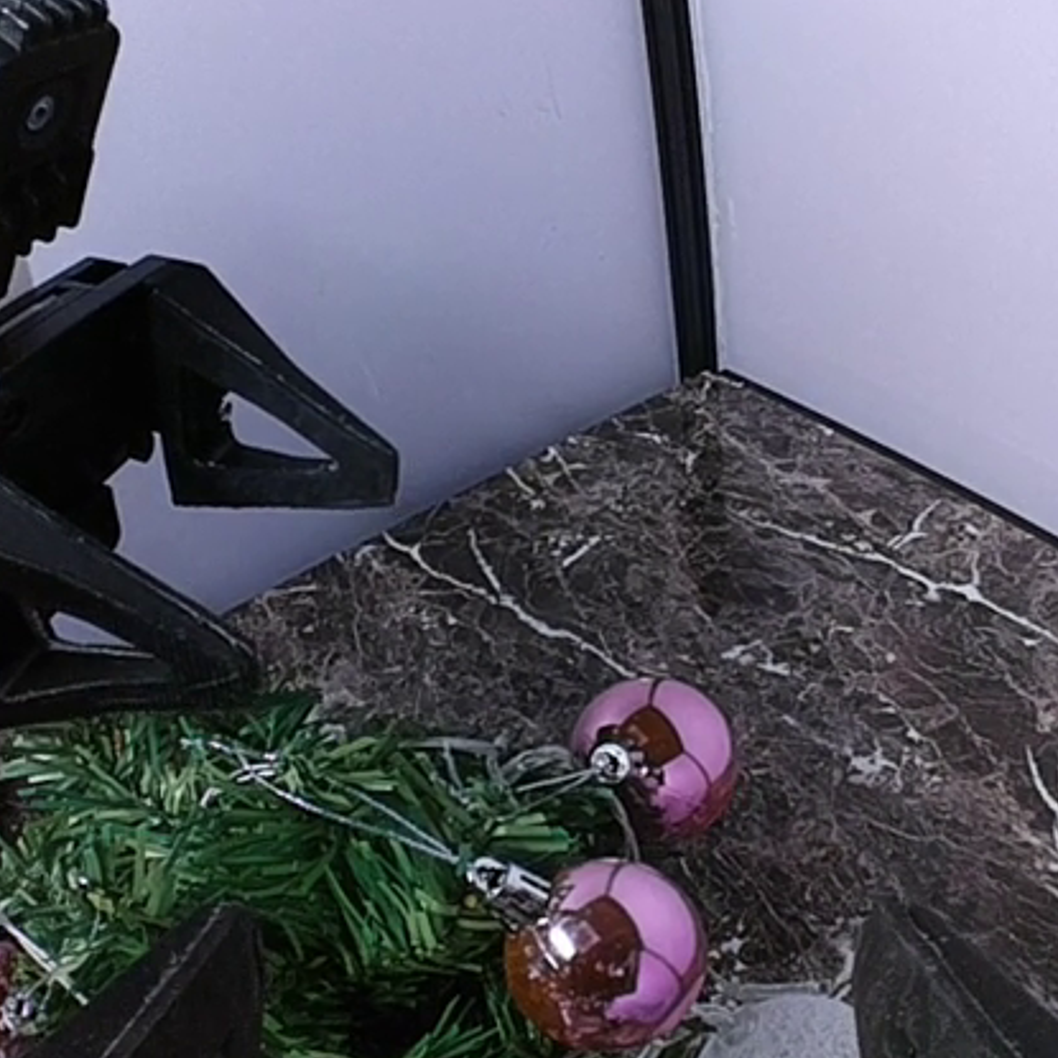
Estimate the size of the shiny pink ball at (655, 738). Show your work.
Real span ≈ 4.6 cm
Edge pixels: (606, 688), (724, 809)
Span in the image = √((724 − 606)² + (809 − 688)²) = 169 px
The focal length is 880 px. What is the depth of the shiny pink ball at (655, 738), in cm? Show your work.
Distance = focal length × real span / span in the image = 880 × 4.6 / 169 = 24.0 cm
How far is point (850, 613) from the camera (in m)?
0.54
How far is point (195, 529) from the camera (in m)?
0.63
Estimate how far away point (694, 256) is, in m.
0.79
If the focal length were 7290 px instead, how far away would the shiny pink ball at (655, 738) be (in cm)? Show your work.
Distance = focal length × real span / span in the image = 7290 × 4.6 / 169 = 198.4 cm
